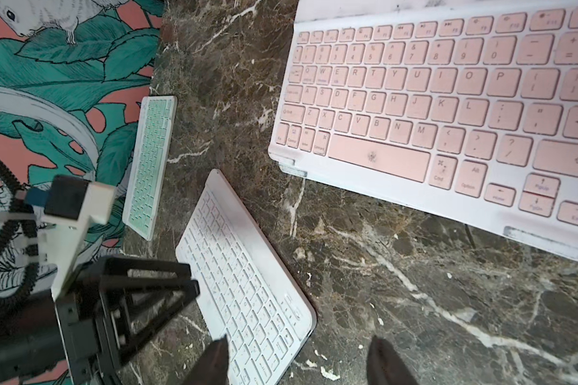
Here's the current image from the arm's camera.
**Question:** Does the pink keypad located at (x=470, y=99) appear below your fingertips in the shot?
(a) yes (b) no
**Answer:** b

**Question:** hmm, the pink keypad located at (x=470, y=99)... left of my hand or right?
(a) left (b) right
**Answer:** b

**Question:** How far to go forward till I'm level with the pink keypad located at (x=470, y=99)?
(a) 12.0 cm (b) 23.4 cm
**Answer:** a

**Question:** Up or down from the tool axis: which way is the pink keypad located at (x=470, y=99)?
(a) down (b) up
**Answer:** b

